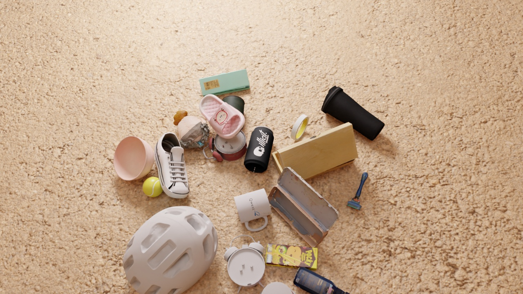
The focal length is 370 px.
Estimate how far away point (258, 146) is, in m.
1.222
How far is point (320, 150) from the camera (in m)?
1.143
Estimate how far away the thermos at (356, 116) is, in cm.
131.0
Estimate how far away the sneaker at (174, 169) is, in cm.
122.7
